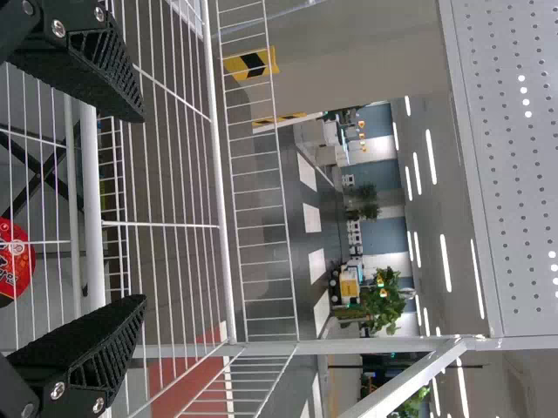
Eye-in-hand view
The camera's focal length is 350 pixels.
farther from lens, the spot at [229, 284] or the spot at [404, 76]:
The spot at [404, 76]
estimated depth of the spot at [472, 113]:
0.445 m
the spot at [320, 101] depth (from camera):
2.126 m
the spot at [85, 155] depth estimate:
0.278 m
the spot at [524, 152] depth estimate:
0.429 m
